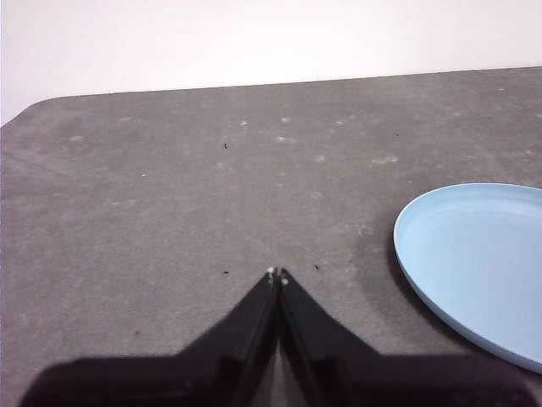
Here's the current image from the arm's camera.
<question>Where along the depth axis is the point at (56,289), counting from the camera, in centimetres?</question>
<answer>Roughly 29.1 cm.</answer>
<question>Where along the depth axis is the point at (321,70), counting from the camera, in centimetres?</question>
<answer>Roughly 74.0 cm.</answer>
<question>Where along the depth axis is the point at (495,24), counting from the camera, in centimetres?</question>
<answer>Roughly 73.6 cm.</answer>
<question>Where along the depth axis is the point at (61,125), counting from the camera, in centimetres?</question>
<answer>Roughly 57.7 cm.</answer>
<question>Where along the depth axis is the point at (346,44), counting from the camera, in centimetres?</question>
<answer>Roughly 72.0 cm.</answer>
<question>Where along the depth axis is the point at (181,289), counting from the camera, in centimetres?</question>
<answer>Roughly 28.9 cm.</answer>
